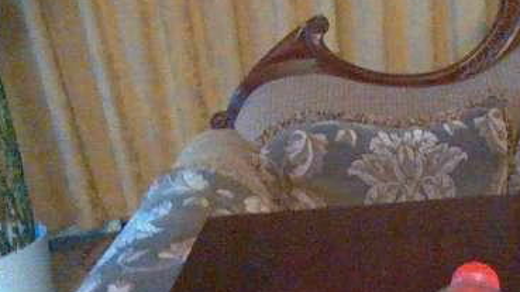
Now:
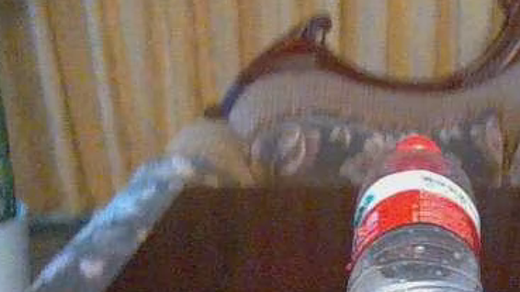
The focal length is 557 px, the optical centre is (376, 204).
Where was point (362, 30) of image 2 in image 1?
[359, 26]
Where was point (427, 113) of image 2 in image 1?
[429, 107]
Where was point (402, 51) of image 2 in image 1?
[399, 45]
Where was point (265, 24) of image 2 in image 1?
[262, 28]
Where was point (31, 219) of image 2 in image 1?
[49, 237]
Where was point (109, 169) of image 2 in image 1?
[120, 183]
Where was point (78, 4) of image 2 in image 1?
[76, 23]
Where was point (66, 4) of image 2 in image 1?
[65, 24]
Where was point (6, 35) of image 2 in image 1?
[9, 59]
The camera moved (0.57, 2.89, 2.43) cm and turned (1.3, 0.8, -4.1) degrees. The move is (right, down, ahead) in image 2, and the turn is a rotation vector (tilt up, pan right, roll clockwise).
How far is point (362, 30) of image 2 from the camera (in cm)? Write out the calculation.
Match in image 1: (359, 26)
Lens distortion: small
With the camera's turn undone = (359, 26) rotated by (-1.3, -0.8, 4.1) degrees = (364, 39)
Shift in y = 39 − 30 = 9 px, too small to triangulate
Depth ≈ 211.6 cm
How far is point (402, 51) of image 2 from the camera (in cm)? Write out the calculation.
Match in image 1: (399, 45)
Lens distortion: small
With the camera's turn undone = (399, 45) rotated by (-1.3, -0.8, 4.1) degrees = (402, 60)
Shift in y = 60 − 51 = 9 px, too small to triangulate
Depth ≈ 217.3 cm
